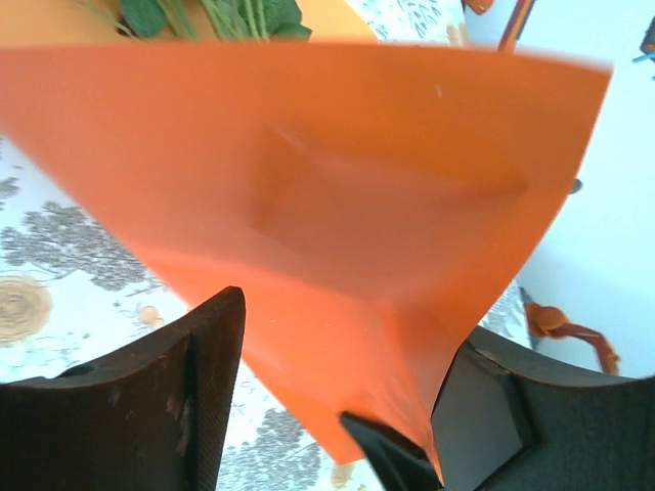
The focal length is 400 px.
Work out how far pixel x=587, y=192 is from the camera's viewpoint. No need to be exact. 0.60 metres, roughly.
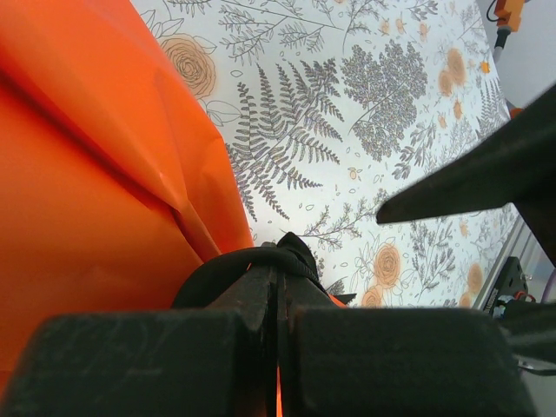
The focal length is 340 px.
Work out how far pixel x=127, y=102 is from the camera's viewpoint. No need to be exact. 0.11 metres, roughly.
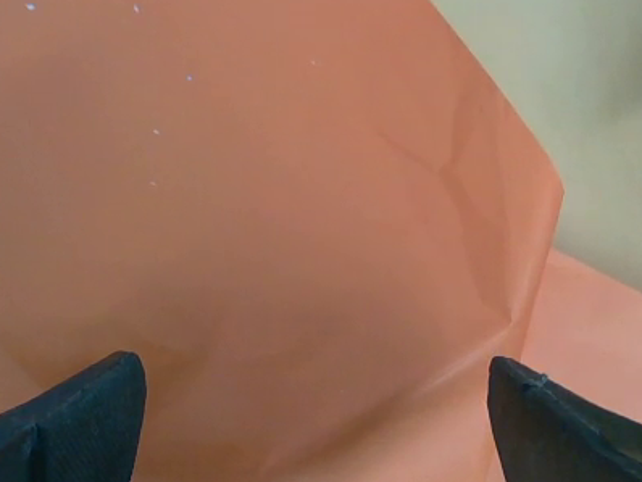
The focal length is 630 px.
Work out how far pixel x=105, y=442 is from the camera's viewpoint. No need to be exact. 0.12 metres, roughly.
